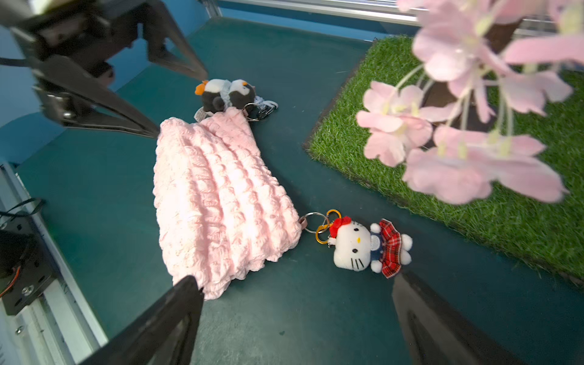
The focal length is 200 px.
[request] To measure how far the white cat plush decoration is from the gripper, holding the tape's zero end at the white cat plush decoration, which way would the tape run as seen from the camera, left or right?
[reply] left
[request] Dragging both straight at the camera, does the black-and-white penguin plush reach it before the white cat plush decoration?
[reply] no
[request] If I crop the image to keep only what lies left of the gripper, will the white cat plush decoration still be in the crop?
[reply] no
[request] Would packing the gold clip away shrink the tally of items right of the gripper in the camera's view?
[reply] yes
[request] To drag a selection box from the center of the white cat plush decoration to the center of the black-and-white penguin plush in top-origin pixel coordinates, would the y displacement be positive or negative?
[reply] negative
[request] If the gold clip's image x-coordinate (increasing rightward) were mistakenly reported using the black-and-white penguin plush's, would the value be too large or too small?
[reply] too small
